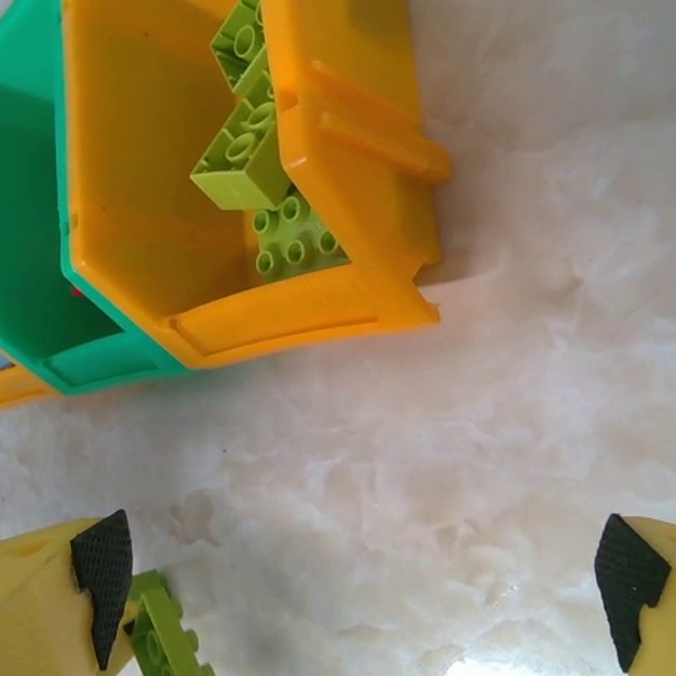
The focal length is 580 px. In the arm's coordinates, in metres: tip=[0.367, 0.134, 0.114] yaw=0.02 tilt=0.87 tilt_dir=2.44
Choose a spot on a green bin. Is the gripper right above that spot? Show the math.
Green bin: pixel (11, 247)
Spot straight below the gripper: (592, 466)
Gap right in the image ≈ -0.270 m
Gap up in the image ≈ 0.093 m
Image right, in the arm's axes = (cos(yaw), sin(yaw)) = (cos(0.02), sin(0.02)) = (1.000, 0.020)
Image up, in the arm's axes = (-sin(yaw), cos(yaw)) = (-0.020, 1.000)
Move = gap right × image right + gap up × image up = -0.270 × (1.000, 0.020) + 0.093 × (-0.020, 1.000) = (-0.272, 0.088) m
Goal = tip + move = (0.367, 0.134) + (-0.272, 0.088) = (0.095, 0.222) m
Distance to move = √((-0.272)² + 0.088²) = 0.286 m
Lined up (within 0.02 m)? 0.286 ≥ 0.02, so no
